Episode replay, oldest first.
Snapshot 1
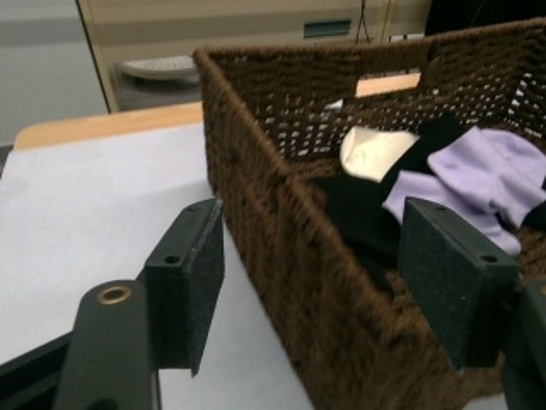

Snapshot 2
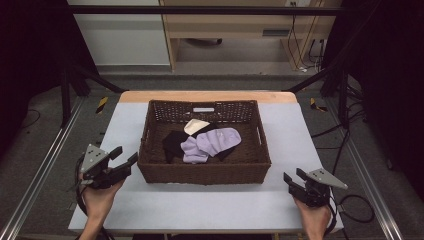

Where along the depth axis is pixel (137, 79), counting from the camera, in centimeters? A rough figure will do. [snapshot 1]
201 cm.
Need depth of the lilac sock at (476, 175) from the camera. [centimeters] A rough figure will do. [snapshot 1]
31 cm.
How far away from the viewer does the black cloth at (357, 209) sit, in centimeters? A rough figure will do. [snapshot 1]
31 cm.
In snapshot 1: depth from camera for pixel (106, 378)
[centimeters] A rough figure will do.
5 cm.
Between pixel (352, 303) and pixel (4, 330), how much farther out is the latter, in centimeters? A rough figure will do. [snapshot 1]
10 cm.
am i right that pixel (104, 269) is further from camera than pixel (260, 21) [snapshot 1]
Nope.
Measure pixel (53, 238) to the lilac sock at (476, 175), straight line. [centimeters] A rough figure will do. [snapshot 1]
35 cm.
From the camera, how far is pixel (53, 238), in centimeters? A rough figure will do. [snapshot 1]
29 cm.
